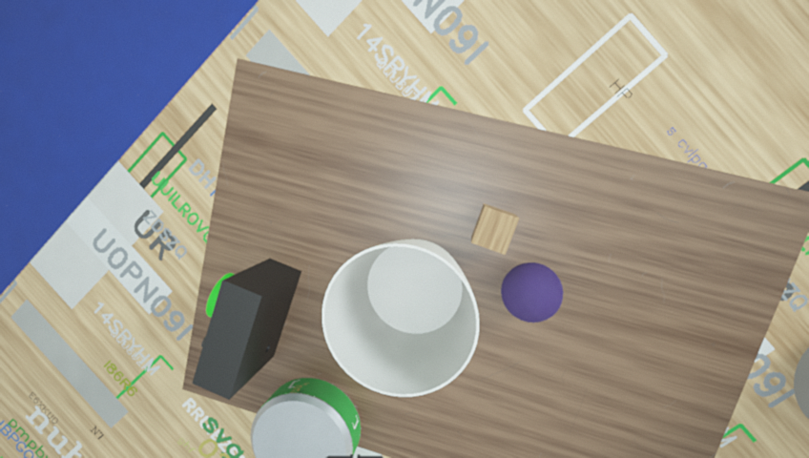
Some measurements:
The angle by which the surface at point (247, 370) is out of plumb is 0°.
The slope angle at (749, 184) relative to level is 0°.
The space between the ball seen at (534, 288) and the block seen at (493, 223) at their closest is 13 millimetres.
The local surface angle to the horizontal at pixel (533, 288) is 23°.
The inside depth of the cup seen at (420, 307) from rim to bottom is 76 millimetres.
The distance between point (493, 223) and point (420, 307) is 91 millimetres.
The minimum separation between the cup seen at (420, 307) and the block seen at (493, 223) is 17 millimetres.
